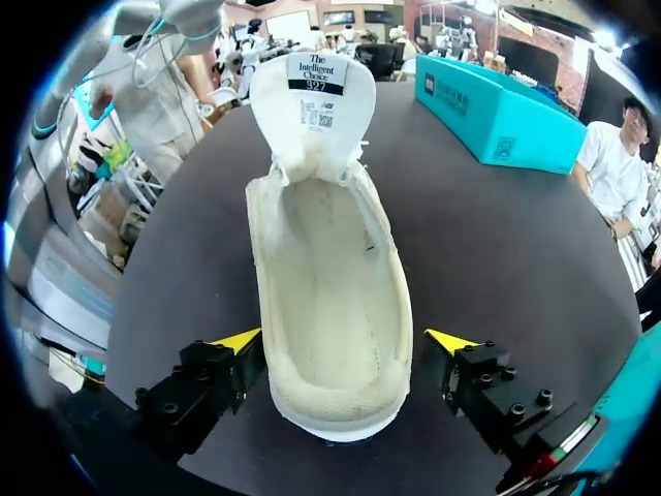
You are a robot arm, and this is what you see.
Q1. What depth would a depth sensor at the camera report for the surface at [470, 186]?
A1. about 26.0 cm

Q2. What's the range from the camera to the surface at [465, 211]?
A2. about 23.5 cm

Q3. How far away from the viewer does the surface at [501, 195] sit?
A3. about 24.7 cm

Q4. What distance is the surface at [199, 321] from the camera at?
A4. about 18.8 cm

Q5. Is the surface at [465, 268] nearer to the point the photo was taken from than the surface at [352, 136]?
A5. no

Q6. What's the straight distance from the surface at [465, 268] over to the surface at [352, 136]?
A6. about 16.3 cm

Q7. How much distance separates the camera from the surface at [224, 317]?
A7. about 18.9 cm

